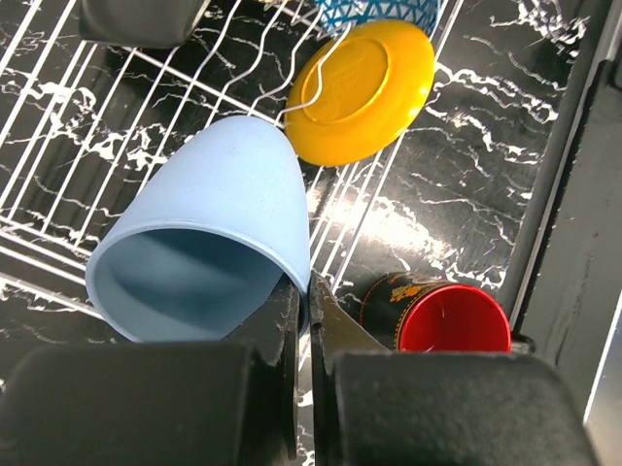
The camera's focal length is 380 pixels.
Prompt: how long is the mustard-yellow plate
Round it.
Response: Around 6 in, longest side.

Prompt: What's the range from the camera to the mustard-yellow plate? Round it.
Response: That's 12 in.

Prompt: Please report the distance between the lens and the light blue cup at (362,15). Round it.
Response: About 13 in from the camera.

